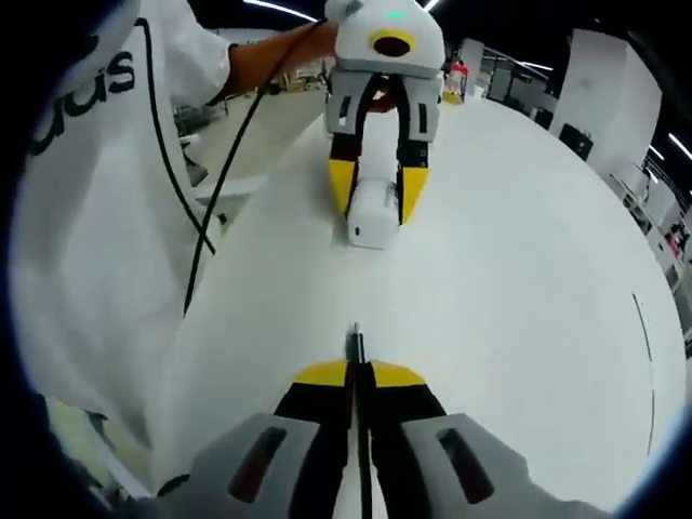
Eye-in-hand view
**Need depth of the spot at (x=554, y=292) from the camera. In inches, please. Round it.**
6 in

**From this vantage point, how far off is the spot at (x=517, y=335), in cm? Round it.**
13 cm

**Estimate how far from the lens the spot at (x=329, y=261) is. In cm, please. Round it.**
17 cm

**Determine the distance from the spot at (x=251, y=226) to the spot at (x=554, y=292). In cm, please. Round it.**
29 cm

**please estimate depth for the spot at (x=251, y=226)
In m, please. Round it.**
0.18 m

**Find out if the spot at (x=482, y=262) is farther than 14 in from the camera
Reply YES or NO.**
NO

